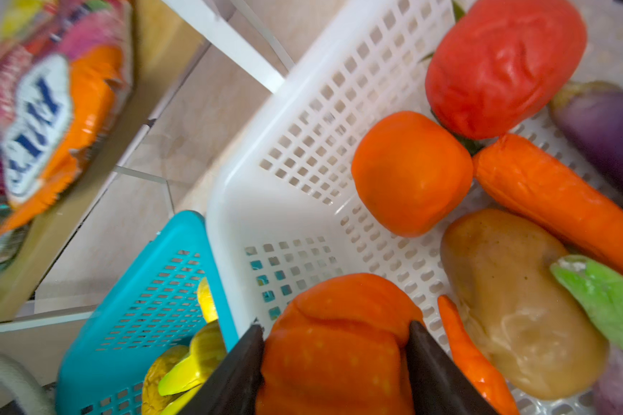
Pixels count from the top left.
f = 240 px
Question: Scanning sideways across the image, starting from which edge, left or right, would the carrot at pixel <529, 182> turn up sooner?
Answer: right

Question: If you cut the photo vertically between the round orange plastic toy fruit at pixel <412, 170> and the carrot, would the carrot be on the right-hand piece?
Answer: yes

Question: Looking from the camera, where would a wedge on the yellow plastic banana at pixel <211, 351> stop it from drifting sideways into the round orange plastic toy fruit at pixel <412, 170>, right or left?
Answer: right

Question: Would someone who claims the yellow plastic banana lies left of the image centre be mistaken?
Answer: no

